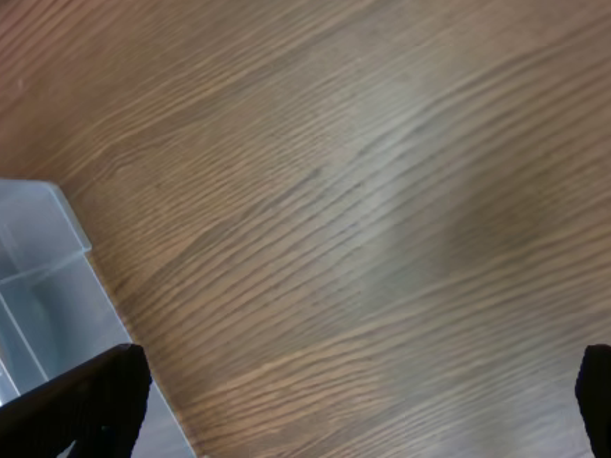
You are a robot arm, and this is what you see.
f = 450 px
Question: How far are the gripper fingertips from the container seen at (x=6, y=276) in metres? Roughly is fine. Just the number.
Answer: 0.38

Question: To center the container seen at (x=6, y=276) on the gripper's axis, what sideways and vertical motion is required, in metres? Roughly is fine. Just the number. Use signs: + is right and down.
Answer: [-0.28, 0.12]

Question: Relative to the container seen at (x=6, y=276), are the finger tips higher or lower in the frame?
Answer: lower

